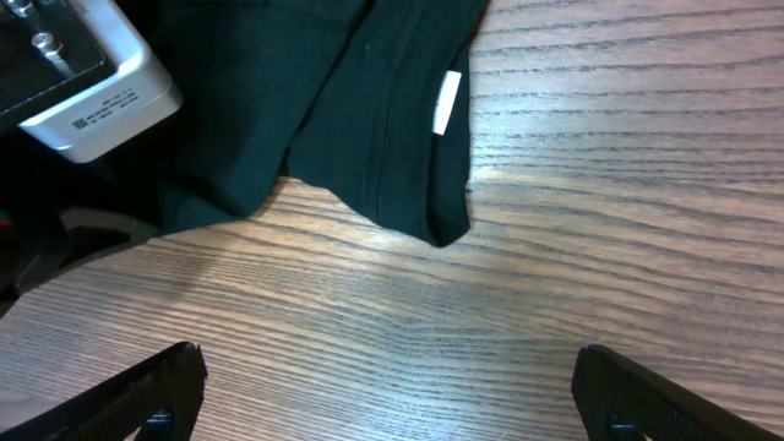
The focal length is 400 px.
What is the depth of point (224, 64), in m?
0.20
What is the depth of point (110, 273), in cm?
23.3
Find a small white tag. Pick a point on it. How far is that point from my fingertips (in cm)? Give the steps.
Where the fingertips would meet: at (387, 364), depth ≈ 9.5 cm
Small white tag: at (450, 85), depth ≈ 17.7 cm
Ahead = object depth − fingertip depth = 17.7 − 9.5 = 8.2 cm
Right of the fingertips ≈ 2.8 cm
Down from the fingertips ≈ -9.4 cm
Straight-line distance = √(ahead² + right² + down²) = √(8.2² + 2.8² + (-9.4)²) = 12.8 cm
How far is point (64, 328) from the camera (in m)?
0.24
